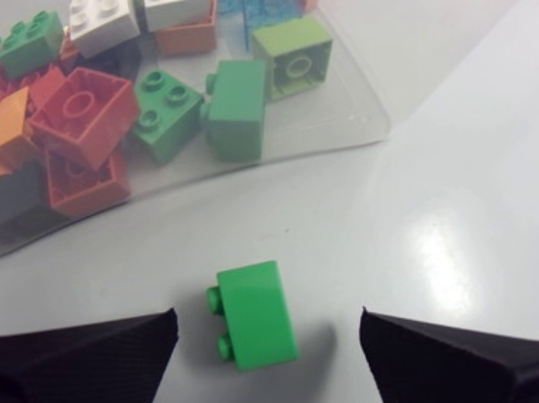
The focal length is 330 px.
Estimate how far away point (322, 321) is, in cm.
12.5
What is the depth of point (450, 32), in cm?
7.0
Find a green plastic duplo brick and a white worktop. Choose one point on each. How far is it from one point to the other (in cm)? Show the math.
Green plastic duplo brick: pixel (255, 317), depth ≈ 9.5 cm
White worktop: pixel (512, 189), depth ≈ 14.3 cm
Gap in the image plane ≈ 14.8 cm
Depth gap = 14.3 - 9.5 = 4.8 cm
Straight-line distance = sqrt(gap in the image plane^2 + depth gap^2) = sqrt(14.8^2 + 4.8^2) = 15.6 cm
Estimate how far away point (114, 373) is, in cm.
6.6
